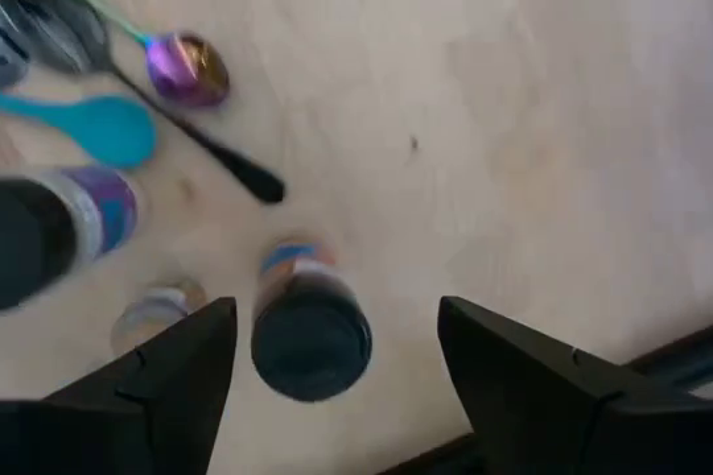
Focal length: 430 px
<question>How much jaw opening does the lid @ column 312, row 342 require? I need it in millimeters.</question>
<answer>about 39 millimeters</answer>
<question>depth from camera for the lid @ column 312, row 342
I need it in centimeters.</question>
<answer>about 14.2 centimeters</answer>
